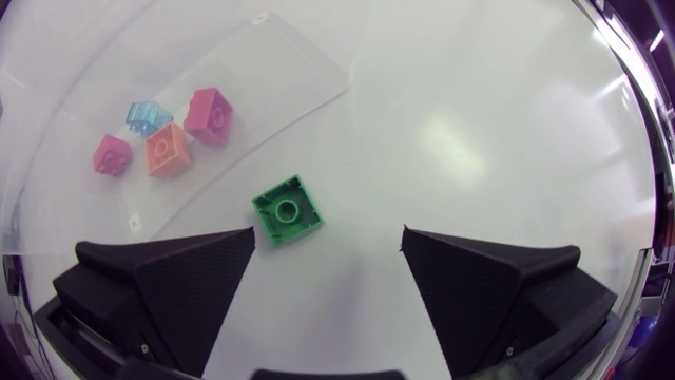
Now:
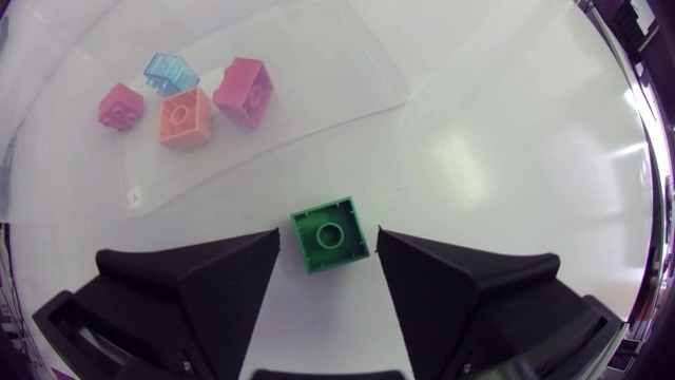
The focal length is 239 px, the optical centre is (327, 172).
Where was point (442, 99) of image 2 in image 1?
[382, 78]
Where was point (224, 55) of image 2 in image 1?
[189, 91]
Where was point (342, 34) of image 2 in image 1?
[283, 48]
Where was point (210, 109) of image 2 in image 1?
[185, 138]
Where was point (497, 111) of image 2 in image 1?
[440, 74]
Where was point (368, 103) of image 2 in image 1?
[314, 100]
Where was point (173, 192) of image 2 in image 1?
[169, 215]
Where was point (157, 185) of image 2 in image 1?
[155, 213]
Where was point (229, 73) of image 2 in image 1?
[193, 104]
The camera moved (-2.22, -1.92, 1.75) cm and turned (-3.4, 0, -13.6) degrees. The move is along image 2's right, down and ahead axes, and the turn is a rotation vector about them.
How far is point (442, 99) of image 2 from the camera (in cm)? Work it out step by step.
Same point in image 1: (382, 78)
Lens distortion: too large to triangulate
Estimated depth ≈ 15.0 cm
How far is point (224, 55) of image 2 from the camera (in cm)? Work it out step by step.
Same point in image 1: (189, 91)
Lens distortion: too large to triangulate
Estimated depth ≈ 16.2 cm
